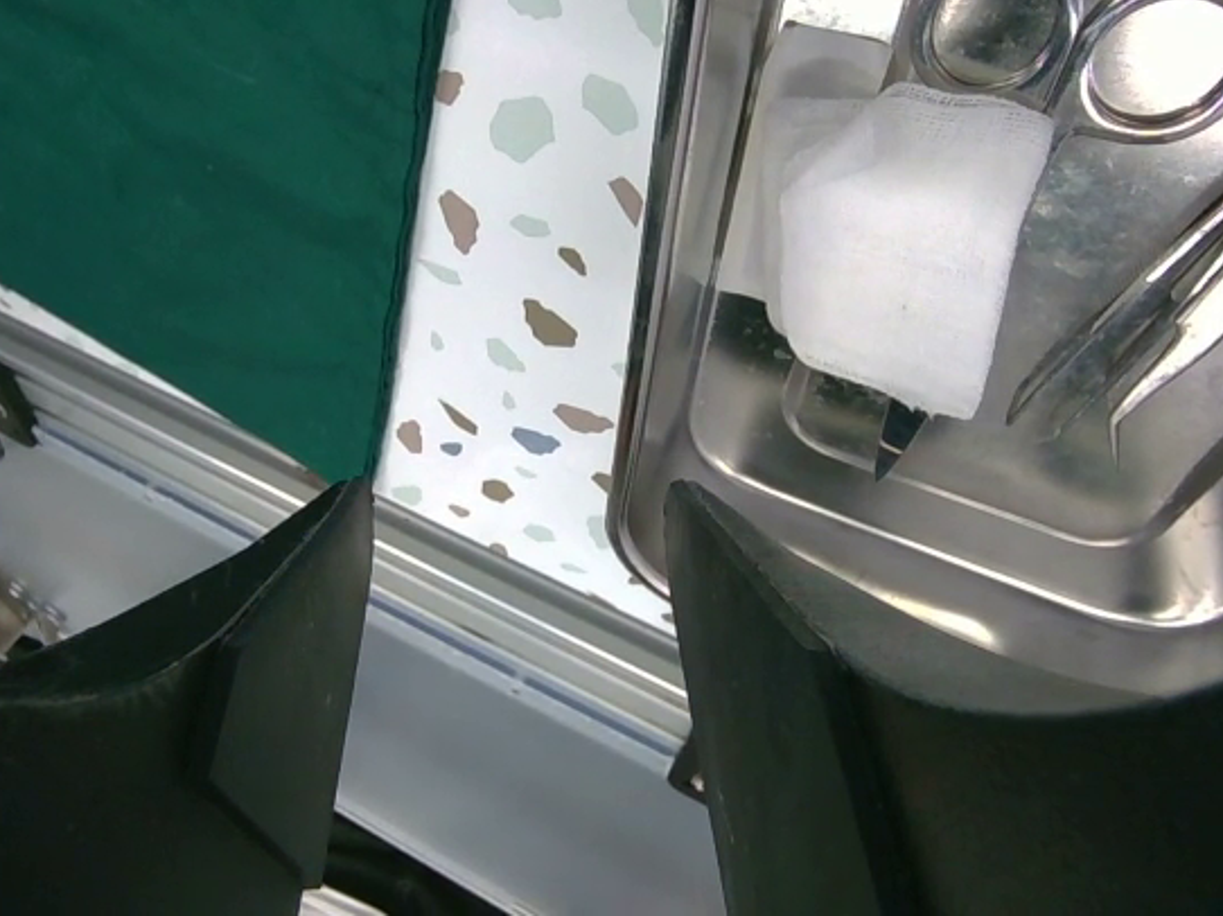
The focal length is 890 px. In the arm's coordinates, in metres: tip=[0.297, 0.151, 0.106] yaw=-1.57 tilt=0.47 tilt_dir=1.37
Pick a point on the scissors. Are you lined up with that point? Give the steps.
Scissors: pixel (1057, 82)
Spot straight below the gripper: (637, 309)
Error right in the image ~ 0.060 m
Error up in the image ~ 0.046 m
Image right, in the arm's axes = (cos(yaw), sin(yaw)) = (cos(-1.57), sin(-1.57)) = (0.001, -1.000)
Image up, in the arm's axes = (-sin(yaw), cos(yaw)) = (1.000, 0.001)
Move = error right * image right + error up * image up = 0.060 * (0.001, -1.000) + 0.046 * (1.000, 0.001) = (0.046, -0.060) m
New position = tip + move = (0.297, 0.151) + (0.046, -0.060) = (0.343, 0.091) m
Distance to move = sqrt(0.046**2 + (-0.060)**2) = 0.076 m
Lined up (within 0.02 m)? 0.076 >= 0.02, so no
